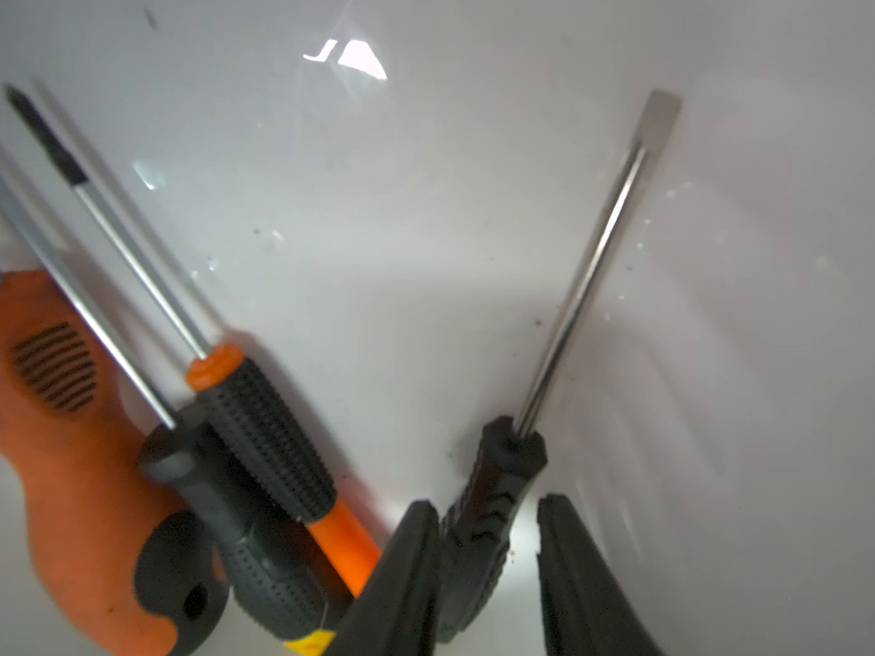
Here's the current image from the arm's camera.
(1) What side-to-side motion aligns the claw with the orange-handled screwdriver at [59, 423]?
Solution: Something like 3.5 inches to the left.
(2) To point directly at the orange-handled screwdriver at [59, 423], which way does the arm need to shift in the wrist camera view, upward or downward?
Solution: Needs to go up.
